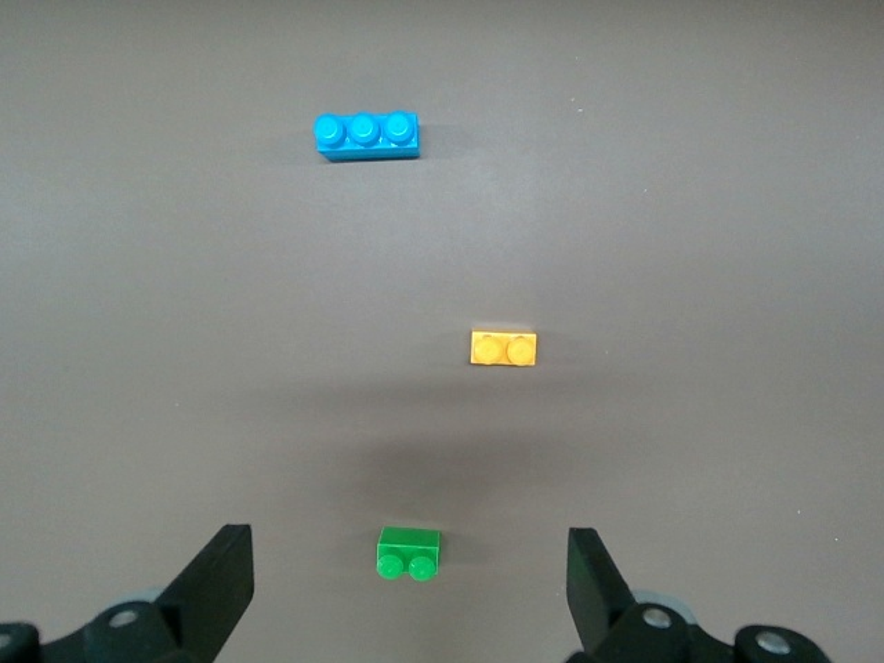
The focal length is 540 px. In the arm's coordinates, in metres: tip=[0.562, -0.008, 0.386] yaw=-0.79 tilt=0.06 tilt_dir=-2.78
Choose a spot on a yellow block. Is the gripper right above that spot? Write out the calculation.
Yellow block: at (492, 348)
Where the gripper would land: (446, 341)
Offset right in the picture ~ 0.045 m
Offset up in the picture ~ -0.002 m
Picture right, in the arm's axes = (cos(yaw), sin(yaw)) = (cos(-0.79), sin(-0.79)) = (0.704, -0.710)
Picture up, in the arm's axes = (-sin(yaw), cos(yaw)) = (0.710, 0.704)
Move = offset right * picture right + offset up * picture up = 0.045 * (0.704, -0.710) + (-0.002) * (0.710, 0.704) = (0.030, -0.033) m
Goal = tip + move = (0.562, -0.008) + (0.030, -0.033) = (0.592, -0.041) m
Length of the move = sqrt(0.030**2 + (-0.033)**2) = 0.045 m
Lined up (within 0.02 m)? 0.045 >= 0.02, so no
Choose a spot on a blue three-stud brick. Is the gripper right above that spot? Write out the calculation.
Blue three-stud brick: at (361, 137)
Where the gripper would land: (446, 341)
Offset right in the picture ~ -0.072 m
Offset up in the picture ~ 0.196 m
Picture right, in the arm's axes = (cos(yaw), sin(yaw)) = (cos(-0.79), sin(-0.79)) = (0.704, -0.710)
Picture up, in the arm's axes = (-sin(yaw), cos(yaw)) = (0.710, 0.704)
Move = offset right * picture right + offset up * picture up = -0.072 * (0.704, -0.710) + 0.196 * (0.710, 0.704) = (0.088, 0.189) m
Goal = tip + move = (0.562, -0.008) + (0.088, 0.189) = (0.650, 0.181) m
Length of the move = sqrt(0.088**2 + 0.189**2) = 0.208 m
Lined up (within 0.02 m)? 0.208 >= 0.02, so no
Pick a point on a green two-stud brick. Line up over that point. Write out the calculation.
Green two-stud brick: at (409, 551)
Where the gripper would land: (446, 341)
Offset right in the picture ~ -0.043 m
Offset up in the picture ~ -0.211 m
Picture right, in the arm's axes = (cos(yaw), sin(yaw)) = (cos(-0.79), sin(-0.79)) = (0.704, -0.710)
Picture up, in the arm's axes = (-sin(yaw), cos(yaw)) = (0.710, 0.704)
Move = offset right * picture right + offset up * picture up = -0.043 * (0.704, -0.710) + (-0.211) * (0.710, 0.704) = (-0.180, -0.118) m
Goal = tip + move = (0.562, -0.008) + (-0.180, -0.118) = (0.382, -0.126) m
Length of the move = sqrt((-0.180)**2 + (-0.118)**2) = 0.215 m
Lined up to begin with (within 0.02 m)? 0.215 >= 0.02, so no
